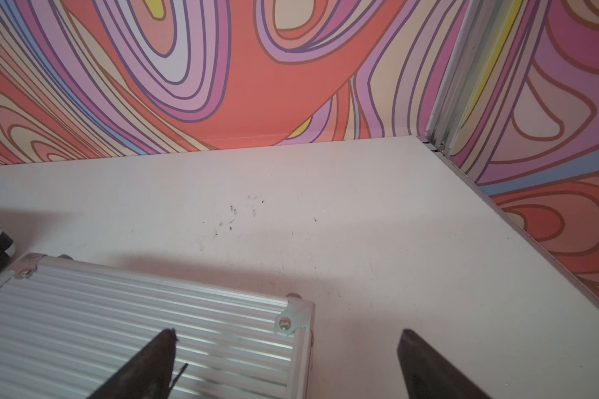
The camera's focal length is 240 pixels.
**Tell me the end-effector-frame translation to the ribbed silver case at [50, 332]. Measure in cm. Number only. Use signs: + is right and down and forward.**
[-12.5, 2.1, 2.0]

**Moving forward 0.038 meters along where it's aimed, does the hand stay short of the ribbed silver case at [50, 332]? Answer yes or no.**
No.

